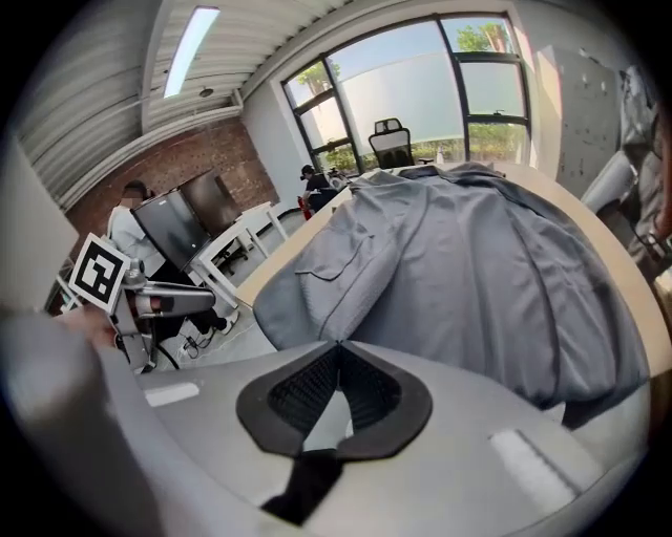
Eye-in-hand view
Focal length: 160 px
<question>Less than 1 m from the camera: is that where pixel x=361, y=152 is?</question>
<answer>Nope</answer>
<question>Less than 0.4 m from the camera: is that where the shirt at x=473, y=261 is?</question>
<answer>Yep</answer>
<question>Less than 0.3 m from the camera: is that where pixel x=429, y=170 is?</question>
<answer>Nope</answer>
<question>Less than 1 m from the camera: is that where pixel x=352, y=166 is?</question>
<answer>Nope</answer>
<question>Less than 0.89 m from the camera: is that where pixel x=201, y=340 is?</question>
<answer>Nope</answer>
